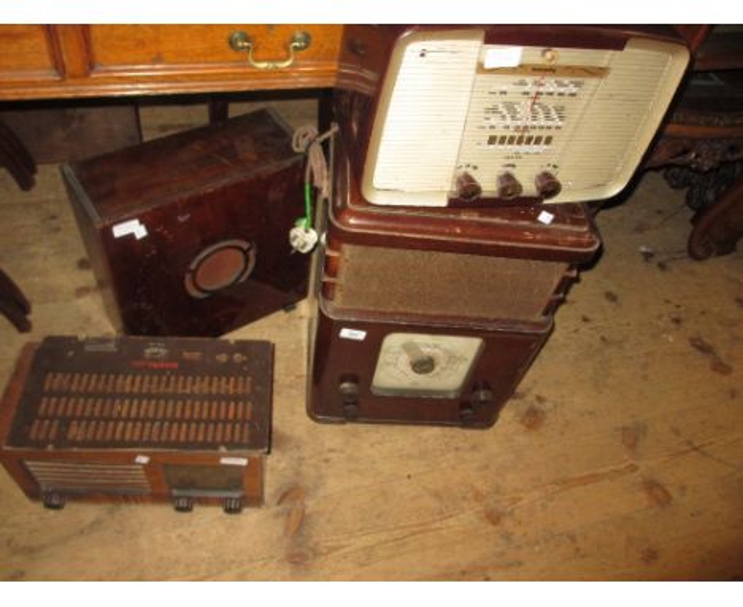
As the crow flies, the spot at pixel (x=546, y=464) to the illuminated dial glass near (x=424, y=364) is 1.2 ft.
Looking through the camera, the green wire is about 5.2 ft away.
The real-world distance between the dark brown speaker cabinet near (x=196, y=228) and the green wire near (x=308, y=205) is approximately 0.7 ft.
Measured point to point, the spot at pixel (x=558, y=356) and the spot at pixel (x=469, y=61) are 2.9 ft apart.
